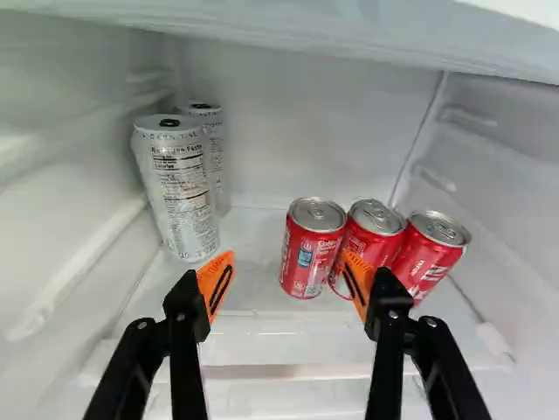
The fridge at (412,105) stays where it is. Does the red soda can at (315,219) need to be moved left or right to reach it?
right
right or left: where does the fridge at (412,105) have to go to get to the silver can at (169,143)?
left
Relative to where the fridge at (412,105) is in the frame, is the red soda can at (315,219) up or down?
down
